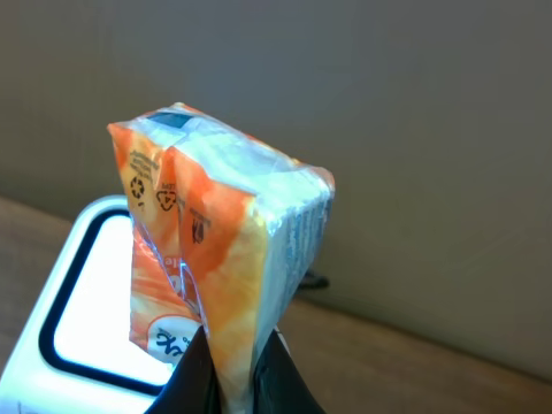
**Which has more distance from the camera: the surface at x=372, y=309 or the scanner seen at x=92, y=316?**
The surface at x=372, y=309

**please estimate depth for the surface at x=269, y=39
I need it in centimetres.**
18.2 centimetres

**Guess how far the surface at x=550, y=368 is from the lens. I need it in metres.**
0.379 metres

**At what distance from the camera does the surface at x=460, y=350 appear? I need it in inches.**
14.4 inches

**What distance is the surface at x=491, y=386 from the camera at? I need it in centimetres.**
35.3 centimetres

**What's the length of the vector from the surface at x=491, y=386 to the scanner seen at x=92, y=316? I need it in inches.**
13.8 inches

